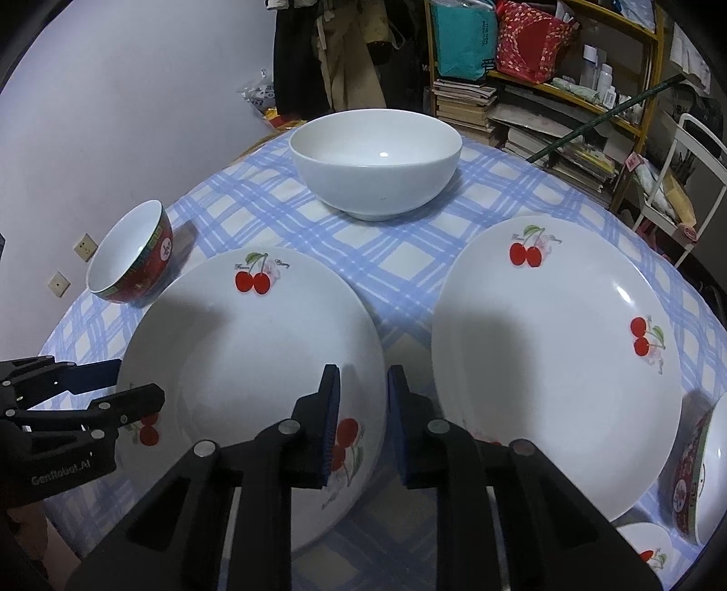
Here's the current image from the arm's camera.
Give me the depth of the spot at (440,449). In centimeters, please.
7
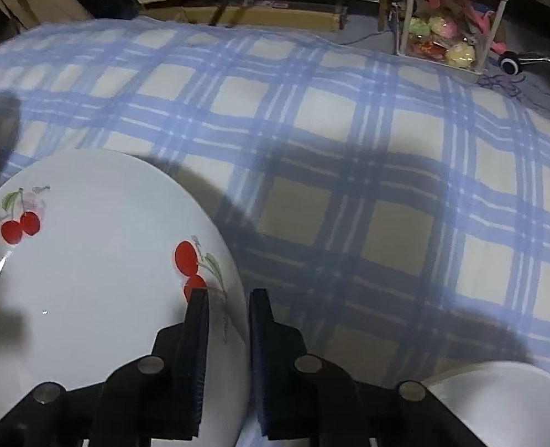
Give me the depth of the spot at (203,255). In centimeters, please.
13
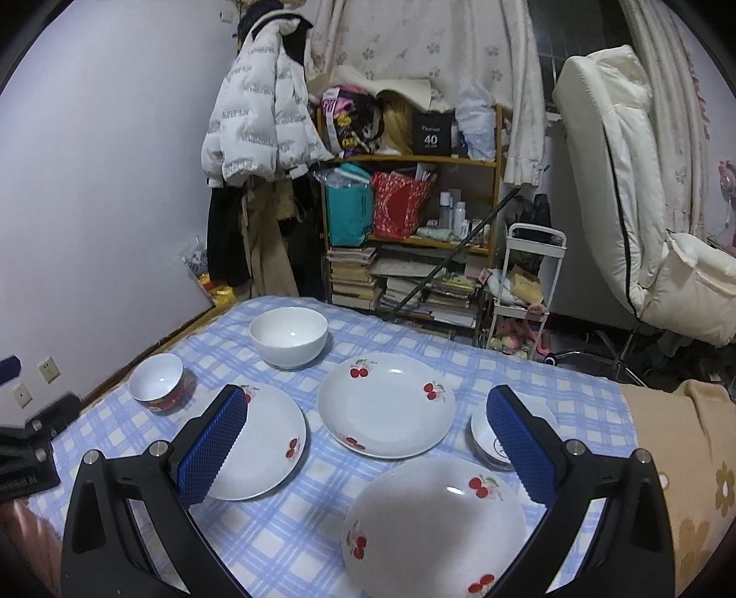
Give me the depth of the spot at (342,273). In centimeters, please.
122
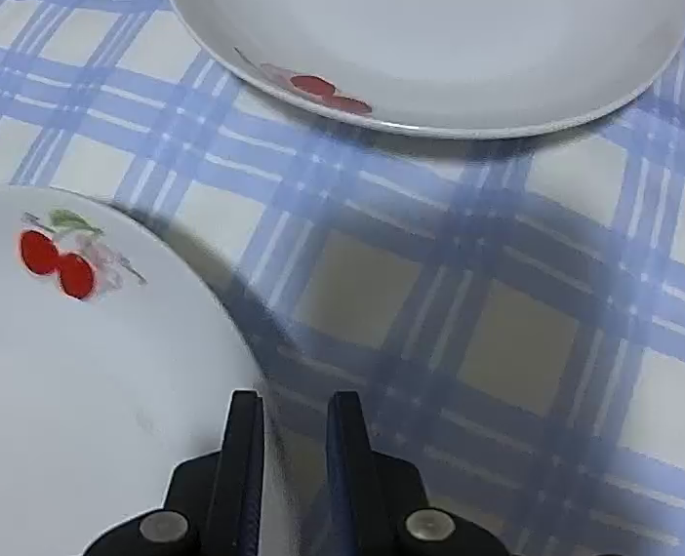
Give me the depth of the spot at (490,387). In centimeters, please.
16
